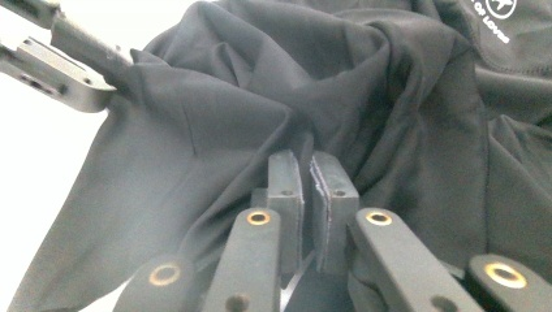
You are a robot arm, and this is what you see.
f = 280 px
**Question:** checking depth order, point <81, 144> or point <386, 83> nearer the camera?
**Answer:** point <386, 83>

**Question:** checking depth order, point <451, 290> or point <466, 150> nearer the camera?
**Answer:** point <451, 290>

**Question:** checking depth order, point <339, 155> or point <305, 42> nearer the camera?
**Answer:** point <339, 155>

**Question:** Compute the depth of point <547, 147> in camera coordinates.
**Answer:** 14.2 cm

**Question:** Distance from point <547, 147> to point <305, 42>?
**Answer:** 13.3 cm

